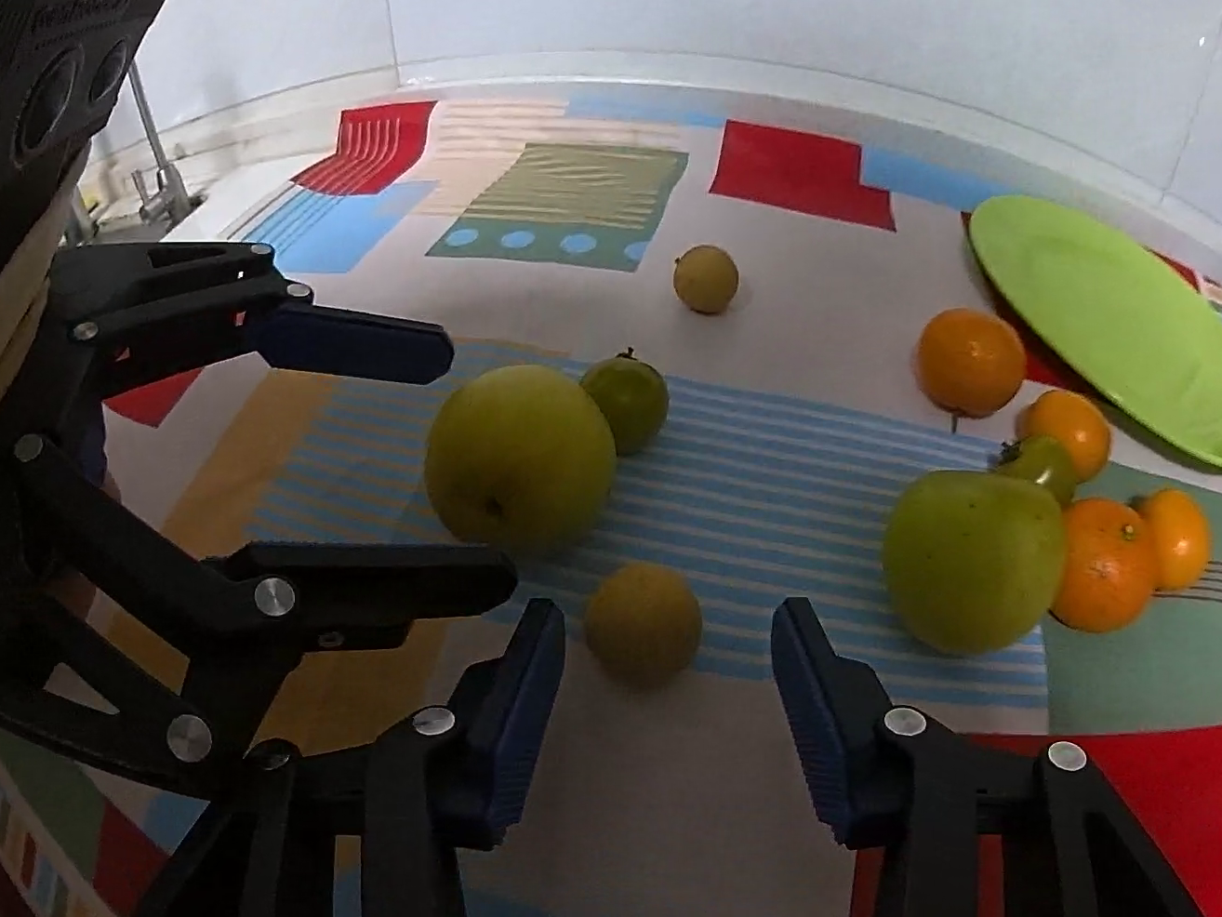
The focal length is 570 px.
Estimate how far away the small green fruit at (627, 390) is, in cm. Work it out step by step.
Actual span ≈ 2.7 cm
Endpoints: (610, 358), (652, 438)
Span in pixels = √((652 − 610)² + (438 − 358)²) = 90 px
Depth = focal length × actual span / span in pixels = 570 × 2.7 / 90 = 17.1 cm
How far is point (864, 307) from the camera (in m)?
0.232
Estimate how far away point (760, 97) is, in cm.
30.8
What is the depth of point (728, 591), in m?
0.150
